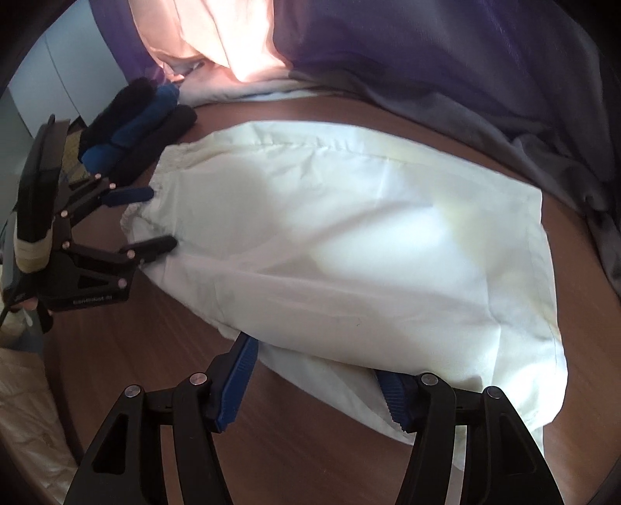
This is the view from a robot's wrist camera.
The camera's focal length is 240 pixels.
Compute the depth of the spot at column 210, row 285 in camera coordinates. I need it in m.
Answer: 0.153 meters.
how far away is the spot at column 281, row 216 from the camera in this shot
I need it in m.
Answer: 0.182 meters.
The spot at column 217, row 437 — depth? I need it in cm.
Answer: 11.5 centimeters.
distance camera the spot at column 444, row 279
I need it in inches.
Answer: 5.4 inches.
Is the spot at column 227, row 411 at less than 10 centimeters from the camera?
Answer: Yes.
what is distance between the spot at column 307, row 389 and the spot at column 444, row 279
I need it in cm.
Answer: 10.8 centimeters.
